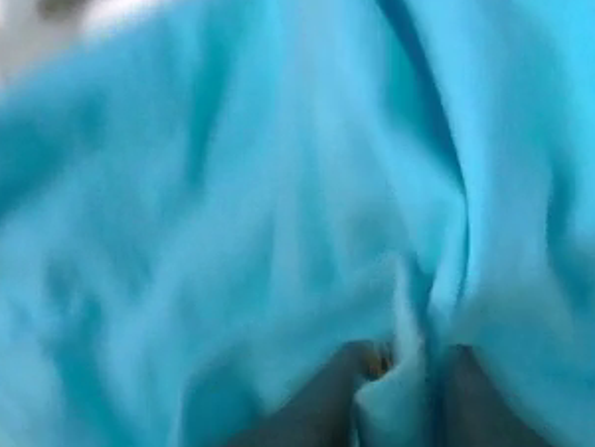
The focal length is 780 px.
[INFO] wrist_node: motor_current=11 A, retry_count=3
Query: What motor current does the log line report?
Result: 11 A
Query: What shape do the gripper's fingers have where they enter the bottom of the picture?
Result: They narrow toward their tips, like tapered wedges.
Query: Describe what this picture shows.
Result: A close, blurry view of wrinkled bright blue fabric with two dark gripper fingers at the bottom, a fold of the cloth rising between them.
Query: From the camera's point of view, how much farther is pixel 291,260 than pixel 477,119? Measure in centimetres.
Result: 6.7cm, approximately.
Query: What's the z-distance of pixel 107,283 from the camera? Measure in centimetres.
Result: Close to 25.0cm.
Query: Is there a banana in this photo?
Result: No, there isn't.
